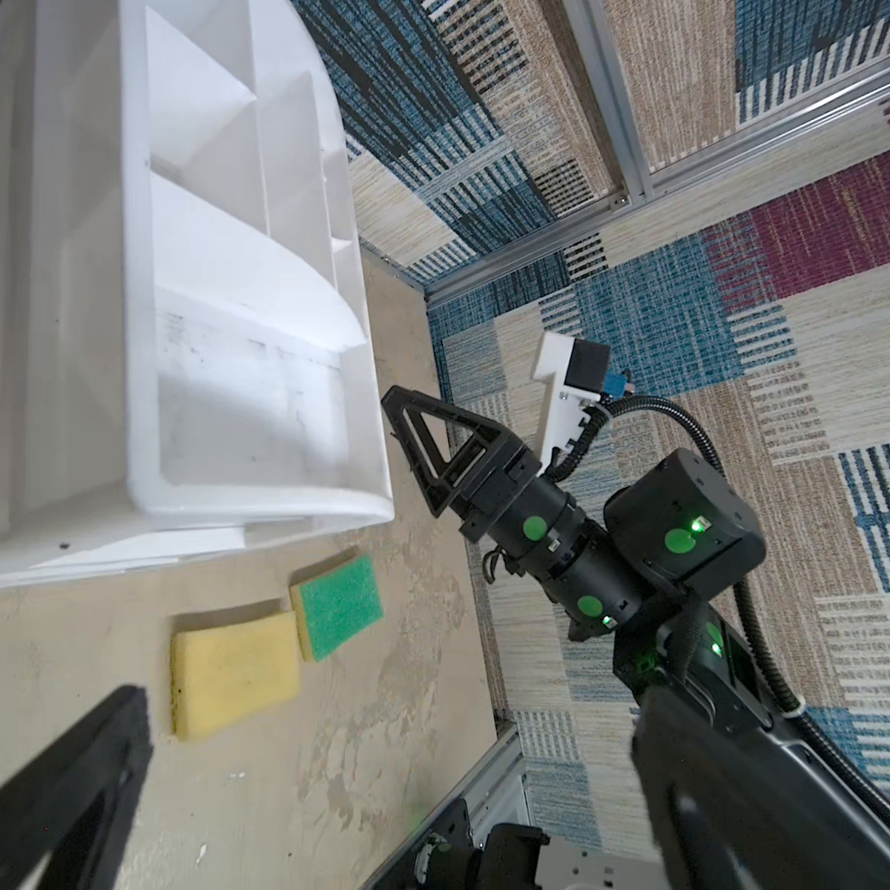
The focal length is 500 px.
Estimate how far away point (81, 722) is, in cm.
8.2
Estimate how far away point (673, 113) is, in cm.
64.1
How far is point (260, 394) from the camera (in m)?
0.233
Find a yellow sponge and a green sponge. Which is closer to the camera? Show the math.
Yellow sponge: pixel (236, 665), depth ≈ 40.4 cm
Green sponge: pixel (335, 601), depth ≈ 51.5 cm
Compare the depths: 40.4 < 51.5
Closer: yellow sponge
